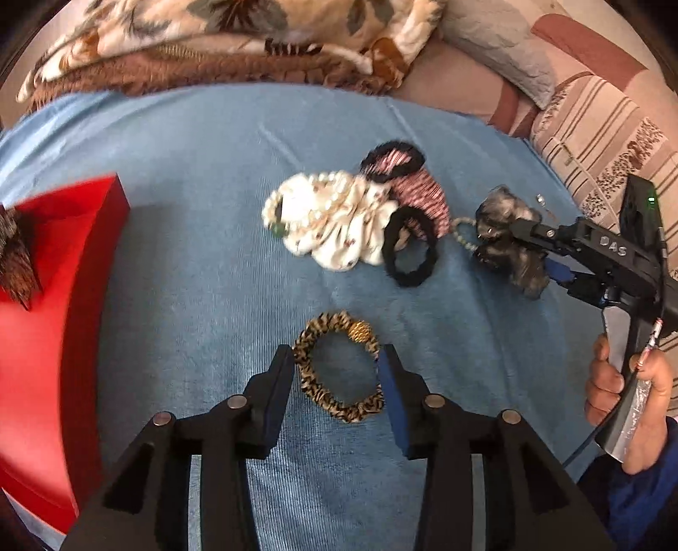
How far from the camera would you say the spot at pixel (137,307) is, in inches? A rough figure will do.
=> 5 in
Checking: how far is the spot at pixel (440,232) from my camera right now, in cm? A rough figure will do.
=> 19 cm
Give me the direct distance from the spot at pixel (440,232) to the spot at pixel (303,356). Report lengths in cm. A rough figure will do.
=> 14 cm
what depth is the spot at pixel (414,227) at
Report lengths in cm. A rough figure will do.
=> 18 cm
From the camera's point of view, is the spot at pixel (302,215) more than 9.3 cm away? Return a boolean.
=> true
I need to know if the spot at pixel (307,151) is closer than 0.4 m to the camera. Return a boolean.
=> true
